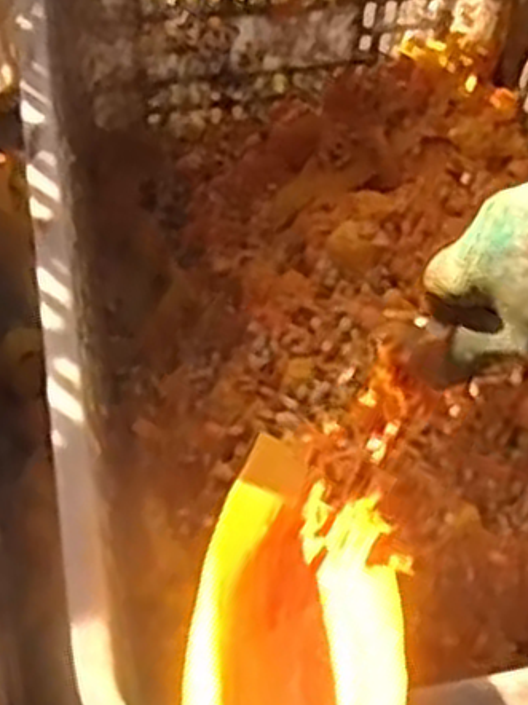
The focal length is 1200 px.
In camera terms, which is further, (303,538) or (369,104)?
(369,104)

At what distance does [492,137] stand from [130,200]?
27.7 centimetres

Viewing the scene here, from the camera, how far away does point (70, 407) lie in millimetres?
573

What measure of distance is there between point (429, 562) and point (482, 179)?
0.987ft

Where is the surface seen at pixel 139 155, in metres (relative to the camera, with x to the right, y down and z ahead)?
(-0.095, -0.152, 0.920)

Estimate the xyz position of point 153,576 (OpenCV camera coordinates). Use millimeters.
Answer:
(-63, 129, 712)

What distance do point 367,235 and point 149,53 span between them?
21.0 cm

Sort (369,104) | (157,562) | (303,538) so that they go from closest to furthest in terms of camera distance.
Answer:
(303,538) → (157,562) → (369,104)

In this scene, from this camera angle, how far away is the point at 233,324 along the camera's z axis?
2.712 ft

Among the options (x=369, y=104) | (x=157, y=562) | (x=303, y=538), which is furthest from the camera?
(x=369, y=104)

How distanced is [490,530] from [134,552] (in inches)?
8.29

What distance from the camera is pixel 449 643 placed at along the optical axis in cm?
71.5

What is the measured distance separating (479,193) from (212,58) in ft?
0.717

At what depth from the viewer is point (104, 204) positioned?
0.909 meters

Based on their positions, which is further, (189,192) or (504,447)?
(189,192)

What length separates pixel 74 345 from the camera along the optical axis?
1.936 feet

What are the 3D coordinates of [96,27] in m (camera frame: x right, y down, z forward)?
(-0.115, -0.223, 0.819)

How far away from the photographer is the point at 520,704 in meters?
0.521

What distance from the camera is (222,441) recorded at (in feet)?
2.417

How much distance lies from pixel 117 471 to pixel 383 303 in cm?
20.1

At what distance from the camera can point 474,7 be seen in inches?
33.82

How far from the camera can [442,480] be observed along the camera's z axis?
0.694m
